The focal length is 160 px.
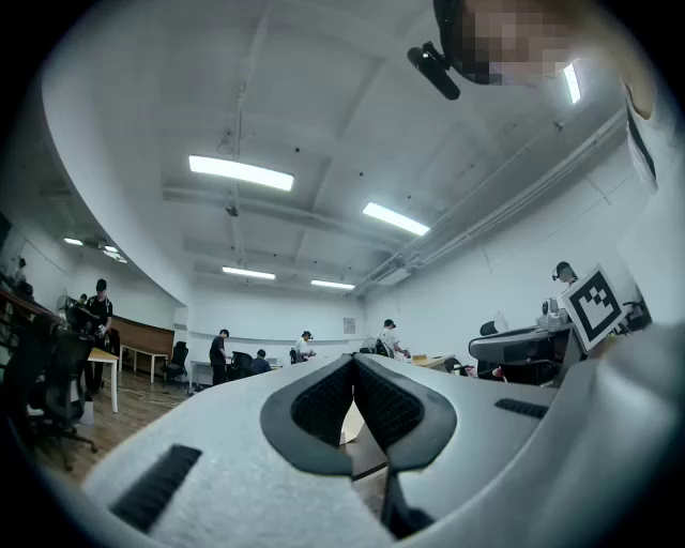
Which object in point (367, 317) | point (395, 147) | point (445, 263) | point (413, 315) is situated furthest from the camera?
point (367, 317)

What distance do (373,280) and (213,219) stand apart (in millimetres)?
4132

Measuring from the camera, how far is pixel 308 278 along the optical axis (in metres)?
4.974

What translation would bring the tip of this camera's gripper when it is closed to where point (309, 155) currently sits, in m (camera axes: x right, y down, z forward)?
(-0.554, -1.804, 1.932)

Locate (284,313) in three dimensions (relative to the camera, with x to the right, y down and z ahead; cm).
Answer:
(-190.4, 117.2, 466.2)

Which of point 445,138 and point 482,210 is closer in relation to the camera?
point 445,138

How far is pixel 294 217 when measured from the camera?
9.447 feet

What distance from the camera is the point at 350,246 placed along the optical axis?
12.850ft

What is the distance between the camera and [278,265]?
3902 millimetres

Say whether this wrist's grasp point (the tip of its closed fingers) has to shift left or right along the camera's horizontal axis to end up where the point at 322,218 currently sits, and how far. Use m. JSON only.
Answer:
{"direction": "left", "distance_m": 0.457}

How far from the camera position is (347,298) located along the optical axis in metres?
5.762

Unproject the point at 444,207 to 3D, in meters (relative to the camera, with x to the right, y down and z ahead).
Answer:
(2.081, -1.441, 3.010)

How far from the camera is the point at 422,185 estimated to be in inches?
101.37

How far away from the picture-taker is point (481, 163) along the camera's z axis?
6.741 feet

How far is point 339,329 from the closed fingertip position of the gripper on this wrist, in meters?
5.396

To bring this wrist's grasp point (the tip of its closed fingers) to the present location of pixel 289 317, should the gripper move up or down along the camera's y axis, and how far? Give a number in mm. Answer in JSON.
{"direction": "down", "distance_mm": 1250}

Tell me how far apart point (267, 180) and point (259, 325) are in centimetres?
404.7

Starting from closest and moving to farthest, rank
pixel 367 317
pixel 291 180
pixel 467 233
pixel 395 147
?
pixel 291 180 → pixel 395 147 → pixel 467 233 → pixel 367 317

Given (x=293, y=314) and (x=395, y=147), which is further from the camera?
(x=293, y=314)

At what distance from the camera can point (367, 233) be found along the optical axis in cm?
358.5

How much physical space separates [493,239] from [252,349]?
625.6 centimetres

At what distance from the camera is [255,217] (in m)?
2.832

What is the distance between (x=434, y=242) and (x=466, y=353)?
8.318ft

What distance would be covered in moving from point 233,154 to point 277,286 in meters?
3.928

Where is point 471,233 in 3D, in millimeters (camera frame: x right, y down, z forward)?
(2254, -739, 2475)

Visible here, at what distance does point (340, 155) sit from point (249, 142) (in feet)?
4.343
